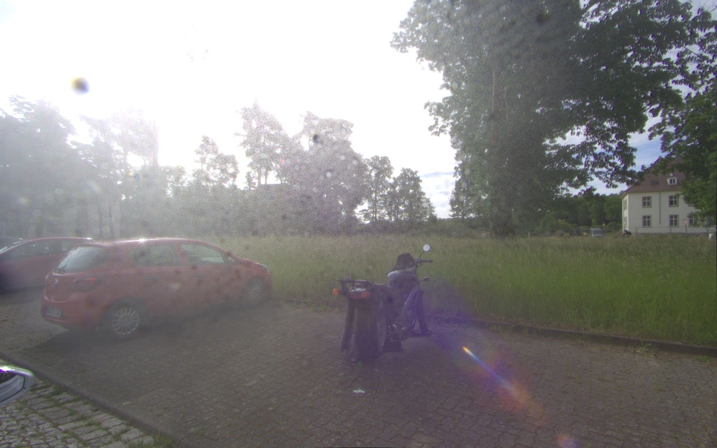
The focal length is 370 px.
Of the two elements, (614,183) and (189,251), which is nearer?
(189,251)

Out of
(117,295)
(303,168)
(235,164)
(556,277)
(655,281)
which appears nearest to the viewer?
(117,295)

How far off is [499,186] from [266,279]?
19.5 metres

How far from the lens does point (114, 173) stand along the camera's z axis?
7365cm

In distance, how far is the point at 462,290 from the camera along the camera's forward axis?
6.63 meters

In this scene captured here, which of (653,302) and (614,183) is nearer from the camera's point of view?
(653,302)

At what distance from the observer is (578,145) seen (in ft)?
80.5

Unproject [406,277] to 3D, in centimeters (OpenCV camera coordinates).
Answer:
(63, 60, 484)

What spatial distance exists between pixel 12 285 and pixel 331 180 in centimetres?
5259

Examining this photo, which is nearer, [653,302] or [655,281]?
[653,302]

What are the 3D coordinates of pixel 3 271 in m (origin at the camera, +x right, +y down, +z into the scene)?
(-9.62, 1.05, 9.94)

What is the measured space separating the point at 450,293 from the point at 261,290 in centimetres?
388

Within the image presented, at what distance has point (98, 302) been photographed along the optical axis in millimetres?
5158

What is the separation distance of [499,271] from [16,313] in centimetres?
963

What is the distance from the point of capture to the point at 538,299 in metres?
6.12

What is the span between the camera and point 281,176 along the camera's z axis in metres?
67.5

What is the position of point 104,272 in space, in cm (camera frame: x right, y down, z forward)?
(-368, 58, 530)

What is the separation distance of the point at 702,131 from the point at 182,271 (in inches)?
2041

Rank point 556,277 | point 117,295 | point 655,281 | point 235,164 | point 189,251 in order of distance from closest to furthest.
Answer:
1. point 117,295
2. point 655,281
3. point 556,277
4. point 189,251
5. point 235,164

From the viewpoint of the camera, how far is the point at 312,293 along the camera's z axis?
792 cm

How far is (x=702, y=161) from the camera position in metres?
37.8

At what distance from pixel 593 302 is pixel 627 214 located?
9136cm

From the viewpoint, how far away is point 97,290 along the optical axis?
17.0ft
